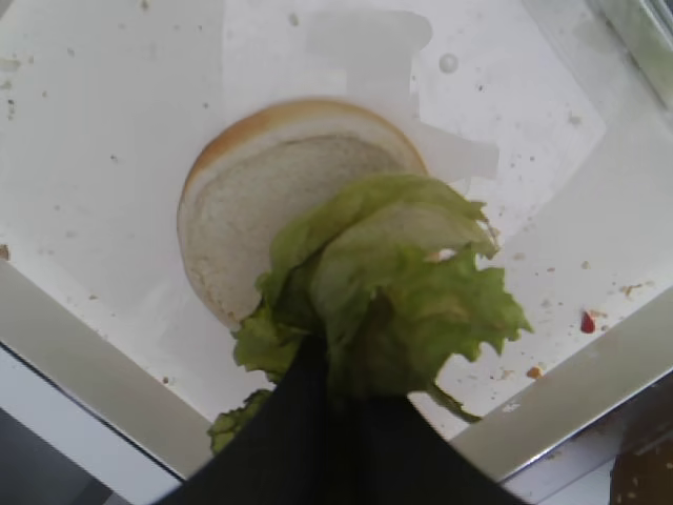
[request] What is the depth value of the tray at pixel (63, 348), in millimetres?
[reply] Approximately 202 millimetres.
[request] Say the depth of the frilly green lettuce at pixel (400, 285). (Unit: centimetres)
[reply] Approximately 9.5 centimetres.
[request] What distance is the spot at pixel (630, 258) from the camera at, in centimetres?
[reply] Approximately 18.8 centimetres.
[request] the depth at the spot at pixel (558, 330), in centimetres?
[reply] Approximately 20.1 centimetres.
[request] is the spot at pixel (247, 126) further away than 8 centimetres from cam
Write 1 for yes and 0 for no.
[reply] 1
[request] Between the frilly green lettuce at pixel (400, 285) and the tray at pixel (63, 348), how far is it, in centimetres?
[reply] Approximately 16.4 centimetres.
